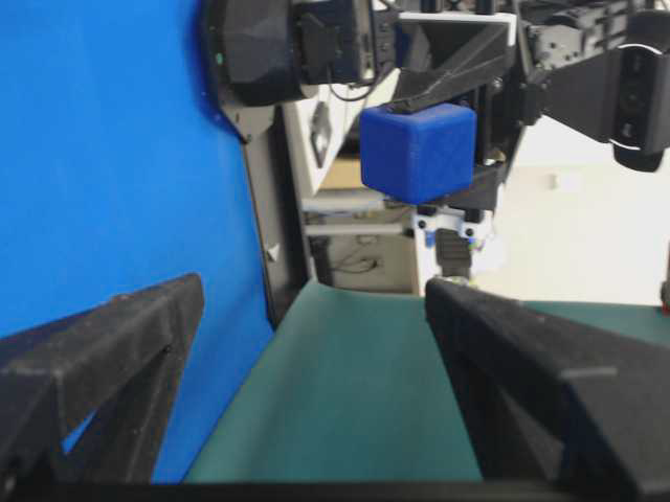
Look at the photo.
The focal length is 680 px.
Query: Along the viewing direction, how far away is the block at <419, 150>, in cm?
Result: Around 29.8 centimetres.
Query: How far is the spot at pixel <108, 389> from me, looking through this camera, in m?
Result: Around 0.101 metres.
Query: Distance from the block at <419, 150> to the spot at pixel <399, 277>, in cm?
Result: Around 271.2 centimetres.
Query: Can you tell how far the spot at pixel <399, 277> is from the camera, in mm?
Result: Around 2994 millimetres.
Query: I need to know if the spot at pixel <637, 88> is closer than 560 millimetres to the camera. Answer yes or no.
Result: Yes.
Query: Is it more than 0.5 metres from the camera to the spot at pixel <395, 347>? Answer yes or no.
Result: Yes.
